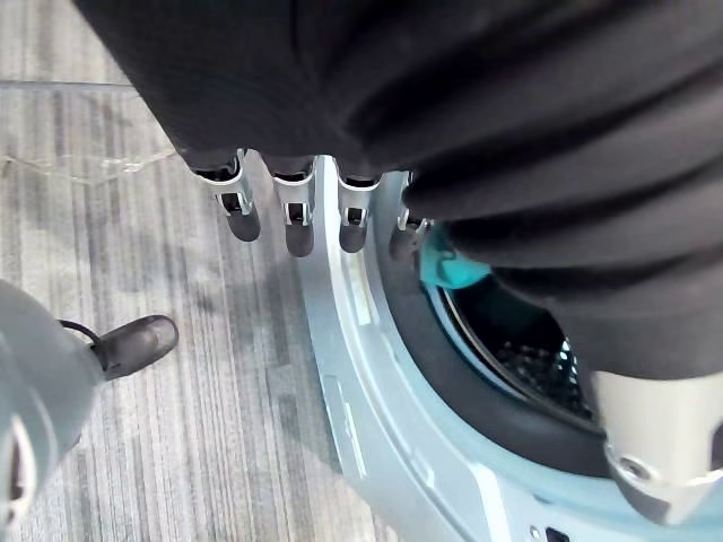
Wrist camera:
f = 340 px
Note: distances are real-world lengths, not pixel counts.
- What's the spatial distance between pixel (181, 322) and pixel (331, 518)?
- 40.9cm
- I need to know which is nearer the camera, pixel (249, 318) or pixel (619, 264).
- pixel (619, 264)
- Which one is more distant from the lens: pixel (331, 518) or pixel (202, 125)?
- pixel (331, 518)
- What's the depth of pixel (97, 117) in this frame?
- 54.5cm
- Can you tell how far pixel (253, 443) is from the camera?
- 55.4cm
